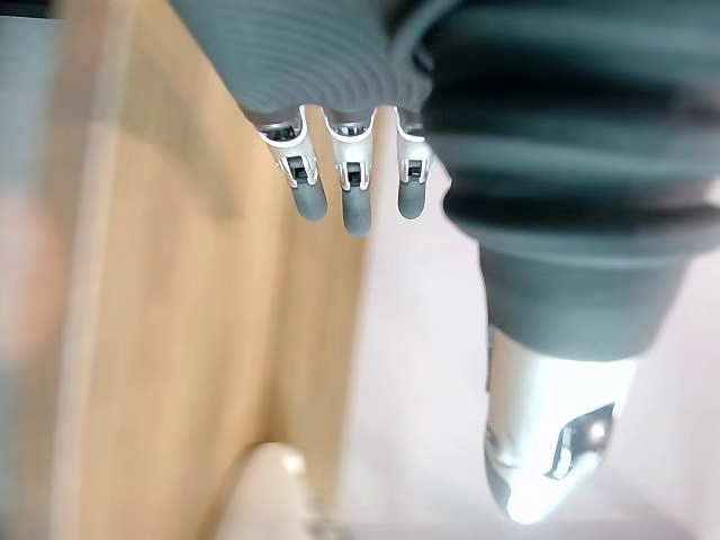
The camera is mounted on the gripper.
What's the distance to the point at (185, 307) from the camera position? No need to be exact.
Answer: 16 cm.
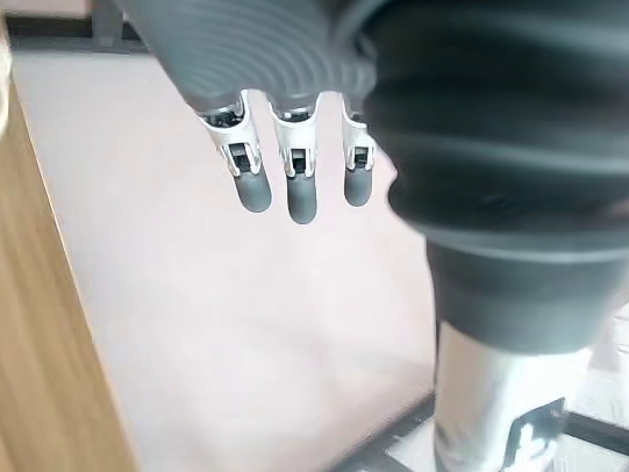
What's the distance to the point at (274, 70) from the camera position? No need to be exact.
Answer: 8 cm.
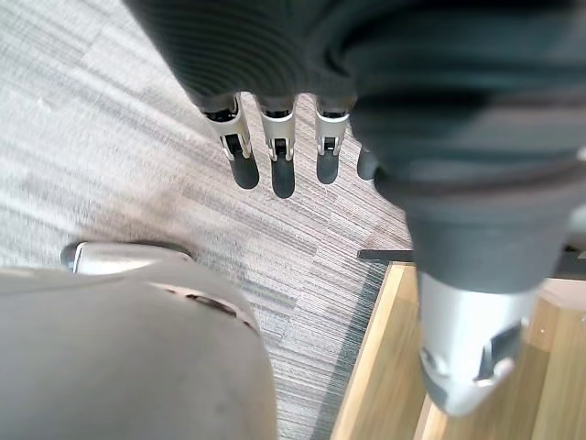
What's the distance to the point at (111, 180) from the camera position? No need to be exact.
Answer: 47 cm.
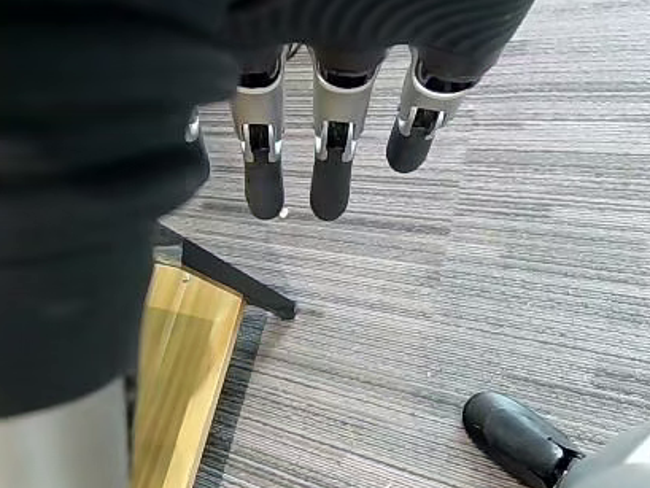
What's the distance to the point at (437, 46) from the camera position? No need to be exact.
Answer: 8 cm.
